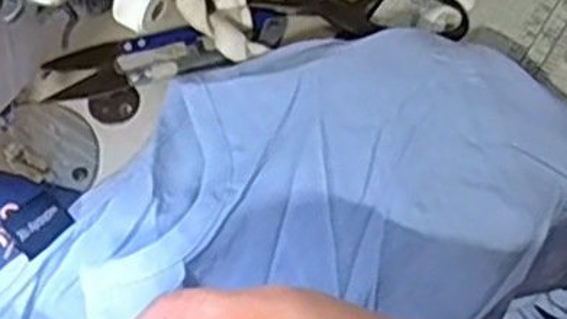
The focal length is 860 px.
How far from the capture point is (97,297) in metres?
0.333

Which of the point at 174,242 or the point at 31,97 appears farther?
the point at 31,97

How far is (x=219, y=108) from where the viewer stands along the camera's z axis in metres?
0.391

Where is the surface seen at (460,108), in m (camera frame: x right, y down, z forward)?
(0.078, -0.023, 0.387)

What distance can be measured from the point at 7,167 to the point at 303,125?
0.136m

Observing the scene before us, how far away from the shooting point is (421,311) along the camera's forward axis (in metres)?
0.365

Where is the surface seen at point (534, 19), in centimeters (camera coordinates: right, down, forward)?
(12.7, -7.1, 44.3)

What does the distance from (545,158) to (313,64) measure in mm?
111

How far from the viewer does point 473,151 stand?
1.266 ft

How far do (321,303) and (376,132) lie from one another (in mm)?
112

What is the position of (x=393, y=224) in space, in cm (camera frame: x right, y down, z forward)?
(4.6, 2.7, 37.2)

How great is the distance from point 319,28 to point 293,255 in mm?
125

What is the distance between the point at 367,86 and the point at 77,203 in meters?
0.140

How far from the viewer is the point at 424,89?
387 millimetres

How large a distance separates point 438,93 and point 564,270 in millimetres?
114

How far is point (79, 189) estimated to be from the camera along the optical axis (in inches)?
15.21

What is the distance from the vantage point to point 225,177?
1.239 ft

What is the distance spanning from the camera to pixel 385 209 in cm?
37.4

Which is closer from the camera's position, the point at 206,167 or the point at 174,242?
the point at 174,242

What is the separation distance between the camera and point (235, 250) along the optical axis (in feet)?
1.191
